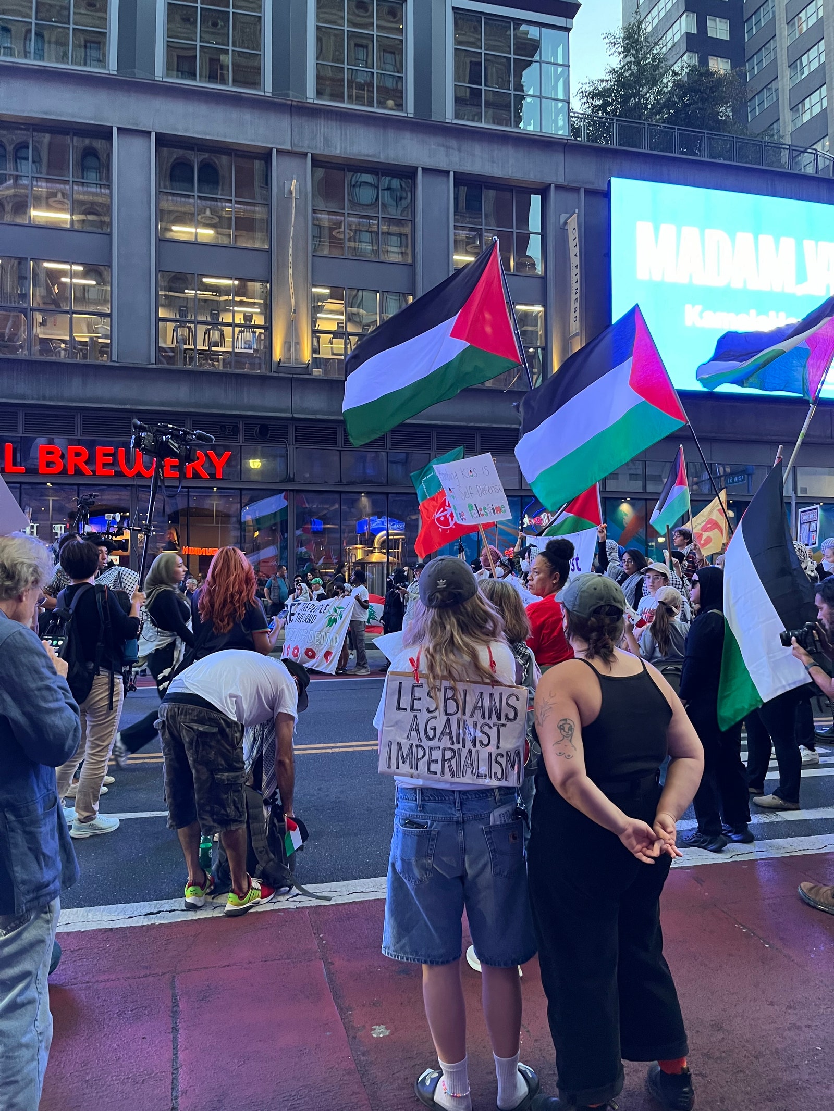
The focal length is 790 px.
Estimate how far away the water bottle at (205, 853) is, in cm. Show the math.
Endpoints: (206, 834), (205, 870)
Actual size ≈ 21.9 cm
Size in pixels = √((206 - 205)² + (870 - 834)²) = 36 px
Distance = focal length · actual size / size in pixels = 790 · 21.9 / 36 = 480.6 cm
